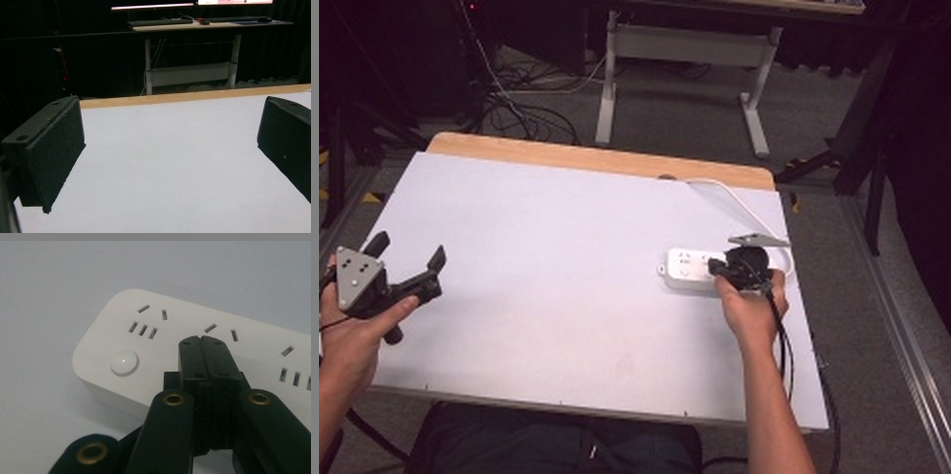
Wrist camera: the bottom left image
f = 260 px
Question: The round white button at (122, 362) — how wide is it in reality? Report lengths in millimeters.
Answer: around 14 millimeters

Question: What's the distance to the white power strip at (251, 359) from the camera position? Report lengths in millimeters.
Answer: around 134 millimeters

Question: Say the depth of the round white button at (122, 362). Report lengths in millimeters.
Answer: around 135 millimeters

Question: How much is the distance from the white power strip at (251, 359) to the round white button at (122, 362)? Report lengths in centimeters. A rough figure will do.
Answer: around 7 centimeters

